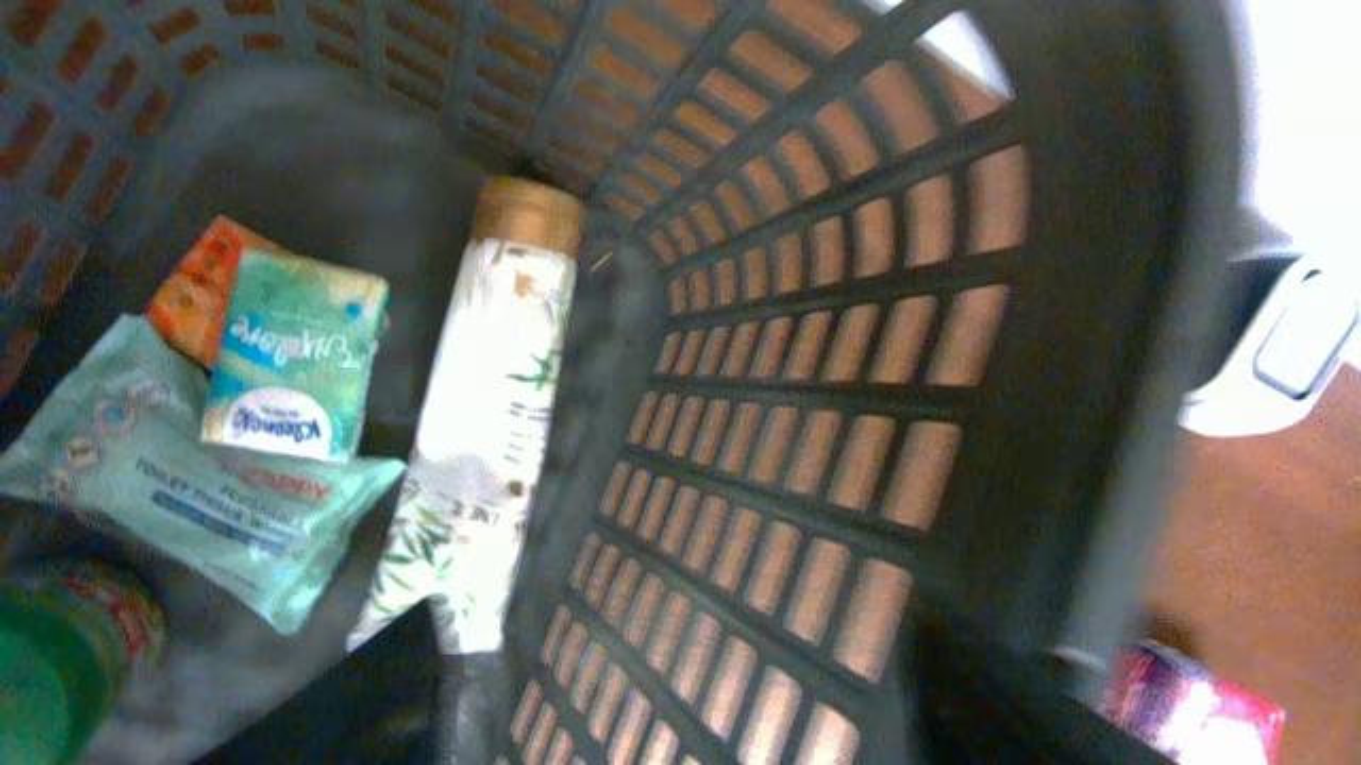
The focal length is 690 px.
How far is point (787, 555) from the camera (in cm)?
20.1
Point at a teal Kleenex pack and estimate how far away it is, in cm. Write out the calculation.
Pixel: (305, 309)
Edge pixels: (276, 451), (314, 262)
Size in the image = √((314 − 276)² + (451 − 262)²) = 193 px
Actual size ≈ 7.1 cm
Depth = focal length × actual size / size in the image = 690 × 7.1 / 193 = 25.4 cm
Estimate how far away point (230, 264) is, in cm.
26.5
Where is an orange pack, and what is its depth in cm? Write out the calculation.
Pixel: (186, 311)
Edge pixels: (174, 344), (245, 231)
Size in the image = √((245 − 174)² + (344 − 231)²) = 133 px
Actual size ≈ 5.1 cm
Depth = focal length × actual size / size in the image = 690 × 5.1 / 133 = 26.5 cm
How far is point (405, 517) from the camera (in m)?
0.291
